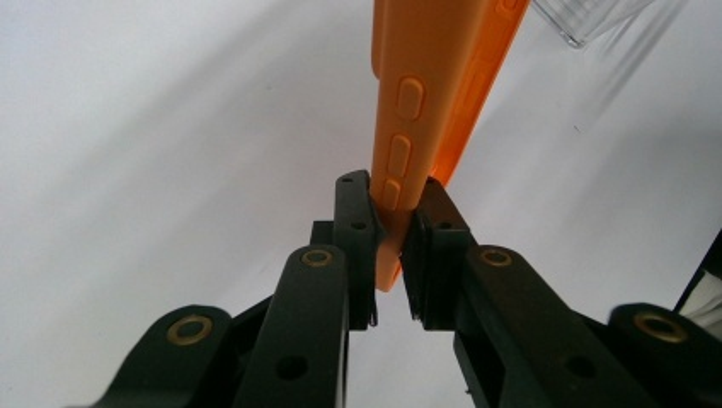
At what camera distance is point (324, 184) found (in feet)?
0.621

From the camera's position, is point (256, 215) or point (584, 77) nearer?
point (256, 215)

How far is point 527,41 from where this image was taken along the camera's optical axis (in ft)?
0.750

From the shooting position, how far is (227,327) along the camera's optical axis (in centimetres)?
6.0

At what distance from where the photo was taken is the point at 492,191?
0.690ft

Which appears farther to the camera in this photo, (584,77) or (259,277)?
(584,77)

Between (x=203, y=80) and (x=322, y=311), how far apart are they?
162mm

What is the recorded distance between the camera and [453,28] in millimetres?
52

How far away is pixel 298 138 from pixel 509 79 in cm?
13.3

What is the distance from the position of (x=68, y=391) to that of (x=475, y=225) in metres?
0.205

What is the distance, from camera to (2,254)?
0.155 meters

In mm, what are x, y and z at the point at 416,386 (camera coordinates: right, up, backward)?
(28, -93, -187)

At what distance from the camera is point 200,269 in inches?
6.74

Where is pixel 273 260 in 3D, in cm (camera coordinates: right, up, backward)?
(-4.2, -2.7, -17.9)

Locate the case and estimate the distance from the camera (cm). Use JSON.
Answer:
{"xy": [426, 109], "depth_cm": 6.5}

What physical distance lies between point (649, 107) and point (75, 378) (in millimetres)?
354

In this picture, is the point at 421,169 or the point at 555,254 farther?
the point at 555,254

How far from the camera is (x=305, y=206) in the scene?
0.186 meters
